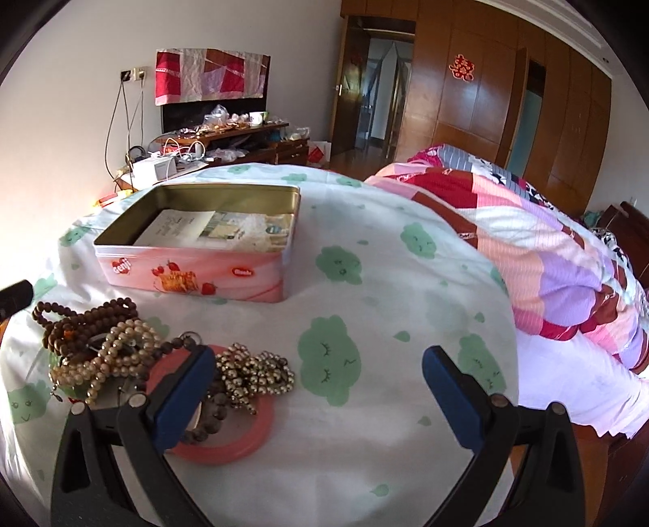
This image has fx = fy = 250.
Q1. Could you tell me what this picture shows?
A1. It shows a bedroom with an open tin and a pile of beaded jewellery on a cloth-covered surface in front of a robot gripper, with a bed, a partly covered screen and wooden wall panels behind.

Q2. Looking at this photo, what's the depth of the metallic beads seen at (x=256, y=371)? A rough figure will do.
A2. 14 centimeters.

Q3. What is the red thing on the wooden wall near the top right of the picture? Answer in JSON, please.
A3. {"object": "red flower-shaped decoration"}

Q4. Okay, the spot at (x=523, y=233) versus the spot at (x=376, y=69): which one's closer to the camera?
A4. The spot at (x=523, y=233).

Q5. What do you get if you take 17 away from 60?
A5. Taking 17 away from 60 gives 43.

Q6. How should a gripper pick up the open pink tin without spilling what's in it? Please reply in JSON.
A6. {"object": "open pink tin", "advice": "Grip it gently by opposite side walls, keep it level and lift slowly so the papers inside stay put."}

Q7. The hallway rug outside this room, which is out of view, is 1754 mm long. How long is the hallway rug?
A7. The hallway rug is 1754 mm long.

